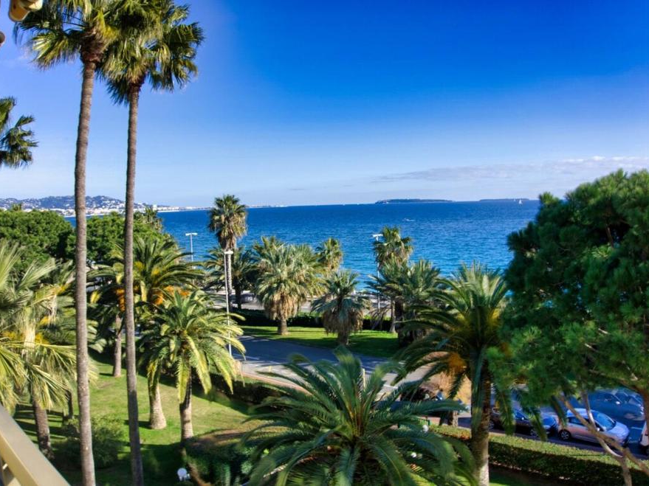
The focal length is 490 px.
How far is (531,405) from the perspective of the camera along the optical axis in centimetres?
933

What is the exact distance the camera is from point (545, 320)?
948 centimetres

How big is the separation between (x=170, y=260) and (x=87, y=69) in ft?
31.0

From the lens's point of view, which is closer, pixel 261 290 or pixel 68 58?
pixel 68 58

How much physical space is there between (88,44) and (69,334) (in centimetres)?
791

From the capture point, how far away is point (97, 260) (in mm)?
40653

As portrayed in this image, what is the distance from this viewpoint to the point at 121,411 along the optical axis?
67.6 feet

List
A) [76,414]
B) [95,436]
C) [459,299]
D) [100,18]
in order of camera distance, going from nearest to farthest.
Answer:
[100,18]
[459,299]
[95,436]
[76,414]

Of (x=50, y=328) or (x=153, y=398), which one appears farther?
(x=153, y=398)

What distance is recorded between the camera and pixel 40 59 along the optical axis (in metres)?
10.8

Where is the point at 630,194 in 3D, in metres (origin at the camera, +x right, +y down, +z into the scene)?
(5.36, -0.85, 8.49)

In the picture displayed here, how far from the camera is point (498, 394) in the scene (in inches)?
476

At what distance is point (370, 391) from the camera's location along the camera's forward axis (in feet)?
35.3

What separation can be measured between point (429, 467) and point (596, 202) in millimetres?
6074

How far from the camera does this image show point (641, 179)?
341 inches

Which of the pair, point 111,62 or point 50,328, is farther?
point 50,328

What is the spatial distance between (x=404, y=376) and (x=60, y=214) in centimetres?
4152

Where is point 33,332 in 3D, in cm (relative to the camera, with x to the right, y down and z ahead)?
(-709, 218, 1226)

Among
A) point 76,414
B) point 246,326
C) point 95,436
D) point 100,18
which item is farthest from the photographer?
point 246,326

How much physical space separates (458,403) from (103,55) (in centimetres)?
1142

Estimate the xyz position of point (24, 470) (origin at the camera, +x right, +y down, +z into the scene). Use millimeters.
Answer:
(-952, 723, 1599)

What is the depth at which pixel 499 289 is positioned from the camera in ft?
42.5

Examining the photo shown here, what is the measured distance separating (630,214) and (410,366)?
6.98 metres
